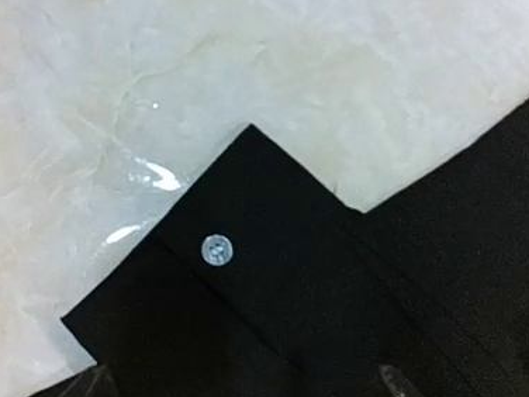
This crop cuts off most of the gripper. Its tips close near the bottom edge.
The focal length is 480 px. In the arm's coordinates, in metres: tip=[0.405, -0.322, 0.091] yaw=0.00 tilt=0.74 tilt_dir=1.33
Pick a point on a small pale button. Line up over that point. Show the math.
Small pale button: pixel (217, 251)
Spot straight below the gripper: (197, 348)
Offset right in the picture ≈ 0.007 m
Offset up in the picture ≈ 0.036 m
Picture right, in the arm's axes = (cos(yaw), sin(yaw)) = (cos(0.00), sin(0.00)) = (1.000, 0.000)
Picture up, in the arm's axes = (-sin(yaw), cos(yaw)) = (0.000, 1.000)
Move = offset right × picture right + offset up × picture up = 0.007 × (1.000, 0.000) + 0.036 × (0.000, 1.000) = (0.007, 0.036) m
New position = tip + move = (0.405, -0.322) + (0.007, 0.036) = (0.412, -0.286) m
Length of the move = √(0.007² + 0.036²) = 0.037 m
Already lined up (within 0.02 m)? 0.037 ≥ 0.02, so no
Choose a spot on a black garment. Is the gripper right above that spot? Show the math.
Black garment: pixel (519, 283)
Spot straight below the gripper: (197, 348)
Offset right in the picture ≈ 0.156 m
Offset up in the picture ≈ 0.017 m
Picture right, in the arm's axes = (cos(yaw), sin(yaw)) = (cos(0.00), sin(0.00)) = (1.000, 0.000)
Picture up, in the arm's axes = (-sin(yaw), cos(yaw)) = (0.000, 1.000)
Move = offset right × picture right + offset up × picture up = 0.156 × (1.000, 0.000) + 0.017 × (0.000, 1.000) = (0.156, 0.017) m
New position = tip + move = (0.405, -0.322) + (0.156, 0.017) = (0.561, -0.305) m
Length of the move = √(0.156² + 0.017²) = 0.157 m
Lined up (within 0.02 m)? 0.157 ≥ 0.02, so no
